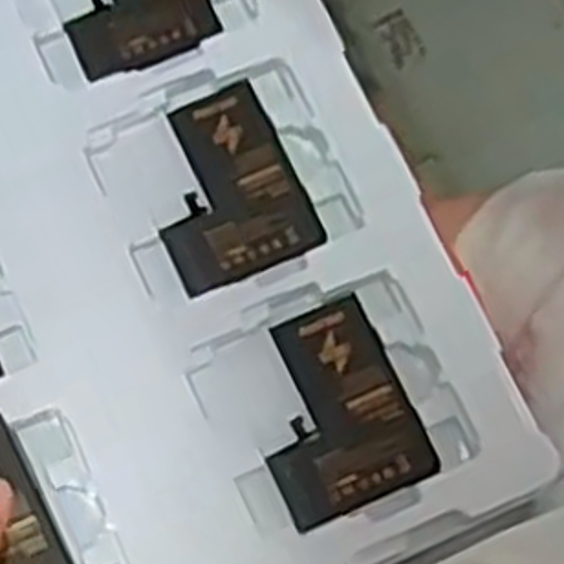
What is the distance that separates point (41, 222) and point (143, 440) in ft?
0.316

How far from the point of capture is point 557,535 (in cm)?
46.5

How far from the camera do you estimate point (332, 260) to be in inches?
19.88

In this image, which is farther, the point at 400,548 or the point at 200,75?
the point at 200,75

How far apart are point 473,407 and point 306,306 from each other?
7.5cm

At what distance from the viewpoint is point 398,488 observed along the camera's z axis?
1.577ft

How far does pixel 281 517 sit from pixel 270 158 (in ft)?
0.477

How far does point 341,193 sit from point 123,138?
91 mm

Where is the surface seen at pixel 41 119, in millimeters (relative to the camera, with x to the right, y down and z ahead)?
(-96, -65, 504)

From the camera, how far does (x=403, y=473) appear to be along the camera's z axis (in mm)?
482

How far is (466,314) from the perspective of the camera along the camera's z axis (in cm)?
50.0

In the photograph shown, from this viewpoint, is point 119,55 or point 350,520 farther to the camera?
point 119,55

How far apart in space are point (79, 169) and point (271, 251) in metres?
0.084

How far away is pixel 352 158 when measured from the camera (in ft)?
1.688

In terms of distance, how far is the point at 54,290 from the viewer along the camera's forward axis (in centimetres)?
48.8

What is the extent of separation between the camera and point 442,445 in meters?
0.491

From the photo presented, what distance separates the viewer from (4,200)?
0.495 meters

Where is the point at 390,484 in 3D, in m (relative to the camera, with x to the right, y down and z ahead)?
(0.041, 0.076, 0.481)

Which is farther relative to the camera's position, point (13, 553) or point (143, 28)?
point (143, 28)

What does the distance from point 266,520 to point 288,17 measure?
0.209 m

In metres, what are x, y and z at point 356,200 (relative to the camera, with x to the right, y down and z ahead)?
(0.029, -0.032, 0.512)
